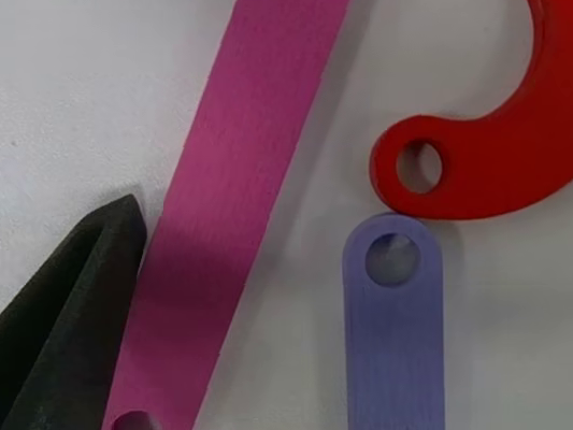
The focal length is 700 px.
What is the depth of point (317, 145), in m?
0.13
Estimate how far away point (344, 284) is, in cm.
12.8
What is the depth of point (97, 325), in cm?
9.8
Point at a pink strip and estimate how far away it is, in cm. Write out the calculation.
Location: (185, 252)
Edge pixels: (184, 147), (280, 182)
Apparent span = √((280 − 184)² + (182 − 147)²) = 102 px
Physical span ≈ 1.8 cm
Depth = focal length × physical span / apparent span = 700 × 1.8 / 102 = 12.4 cm
